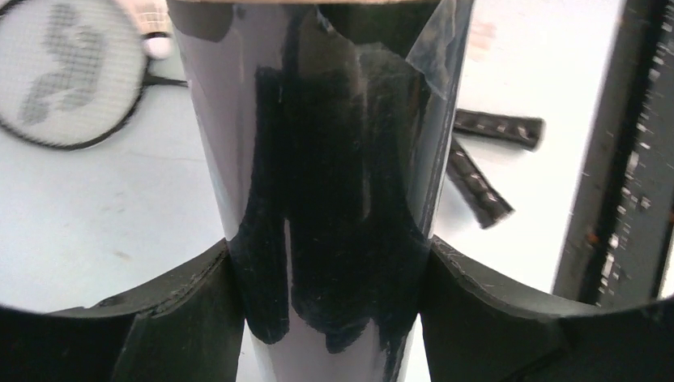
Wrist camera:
the glossy black tube at (x=332, y=199) depth from viewpoint: 7.9 centimetres
depth order the point at (x=404, y=306) vs the point at (x=629, y=62) - farther: the point at (x=629, y=62)
depth to the point at (x=408, y=322): 11.4 centimetres
nearer of the point at (x=225, y=362) and the point at (x=541, y=188): the point at (x=225, y=362)
viewer distance to the point at (x=585, y=142): 33.4 centimetres
the point at (x=154, y=242) depth estimate: 37.9 centimetres
